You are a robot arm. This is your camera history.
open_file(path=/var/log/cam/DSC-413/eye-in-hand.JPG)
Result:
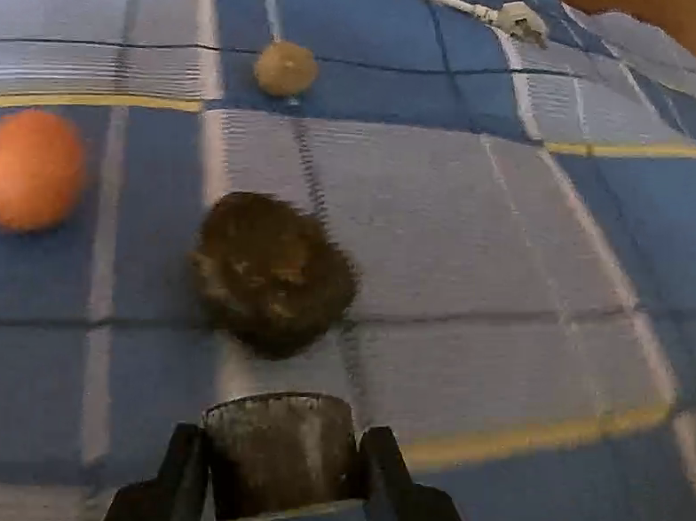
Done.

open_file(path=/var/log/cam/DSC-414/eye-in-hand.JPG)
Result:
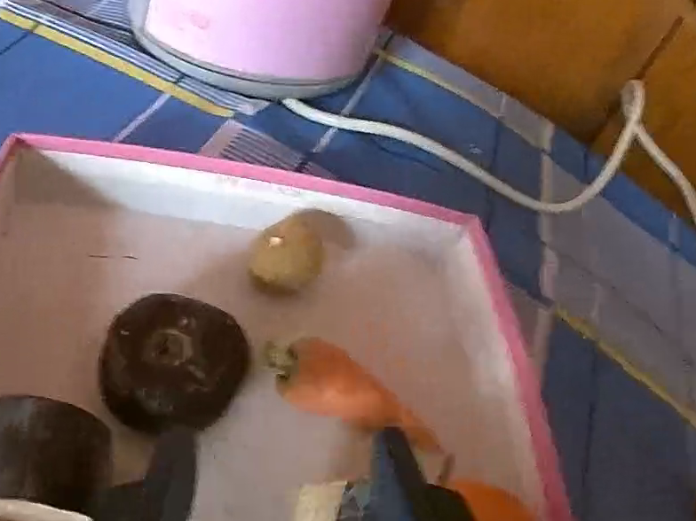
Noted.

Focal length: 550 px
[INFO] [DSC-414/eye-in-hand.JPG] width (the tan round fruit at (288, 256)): 28 mm.
